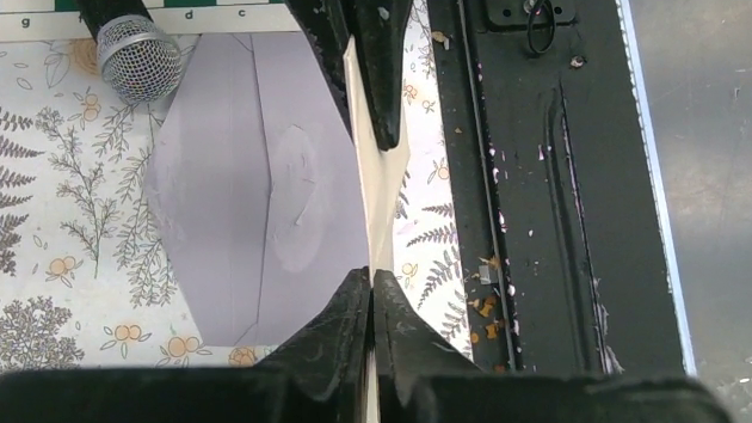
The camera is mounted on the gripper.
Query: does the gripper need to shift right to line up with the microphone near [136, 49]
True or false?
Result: false
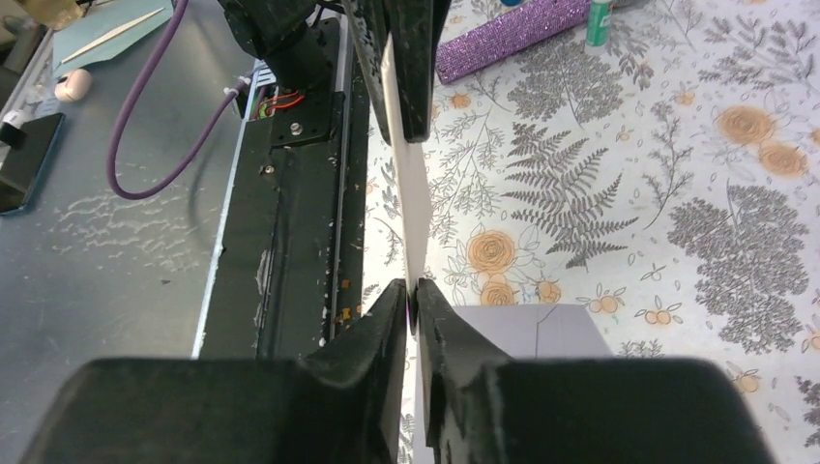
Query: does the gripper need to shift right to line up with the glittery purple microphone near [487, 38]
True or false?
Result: true
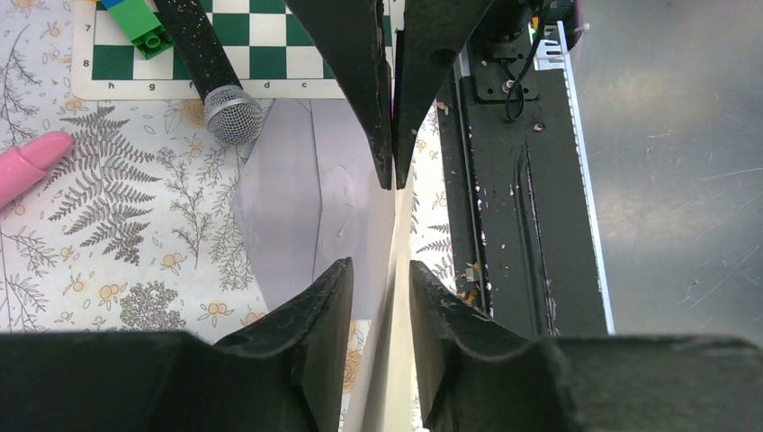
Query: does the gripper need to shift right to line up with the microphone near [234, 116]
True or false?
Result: false
